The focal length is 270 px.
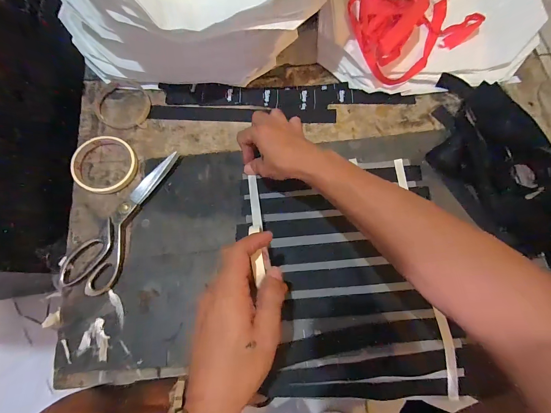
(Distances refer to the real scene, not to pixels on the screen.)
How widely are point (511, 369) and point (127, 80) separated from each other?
586mm

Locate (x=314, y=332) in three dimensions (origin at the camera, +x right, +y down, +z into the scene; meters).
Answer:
(0.049, 0.159, 0.343)

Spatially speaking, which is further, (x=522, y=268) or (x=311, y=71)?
(x=311, y=71)

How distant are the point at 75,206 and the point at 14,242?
0.114 metres

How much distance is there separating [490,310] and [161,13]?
44.7 centimetres

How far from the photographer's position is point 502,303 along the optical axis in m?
0.210

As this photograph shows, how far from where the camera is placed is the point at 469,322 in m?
0.228

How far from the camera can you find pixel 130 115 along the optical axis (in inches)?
17.32

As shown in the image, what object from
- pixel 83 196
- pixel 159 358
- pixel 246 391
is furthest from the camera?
pixel 83 196

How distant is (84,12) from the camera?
1.260ft

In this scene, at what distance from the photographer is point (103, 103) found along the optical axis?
1.451 ft

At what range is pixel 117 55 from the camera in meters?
0.424

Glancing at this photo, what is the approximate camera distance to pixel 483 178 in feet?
1.305

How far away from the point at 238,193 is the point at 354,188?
0.614 feet

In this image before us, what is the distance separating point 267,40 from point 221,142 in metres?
0.181

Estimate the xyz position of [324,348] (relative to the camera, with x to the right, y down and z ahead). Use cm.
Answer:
(6.1, 17.8, 34.0)

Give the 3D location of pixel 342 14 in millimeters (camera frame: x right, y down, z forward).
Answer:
(112, -318, 450)

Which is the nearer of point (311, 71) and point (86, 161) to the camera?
point (86, 161)

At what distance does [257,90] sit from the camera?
45.7 centimetres

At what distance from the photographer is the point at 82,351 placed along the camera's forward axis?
1.118ft

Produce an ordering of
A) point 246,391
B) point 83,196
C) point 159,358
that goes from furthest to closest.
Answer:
1. point 83,196
2. point 159,358
3. point 246,391

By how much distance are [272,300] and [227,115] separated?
31.9 centimetres

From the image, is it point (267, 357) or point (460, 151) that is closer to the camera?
point (267, 357)
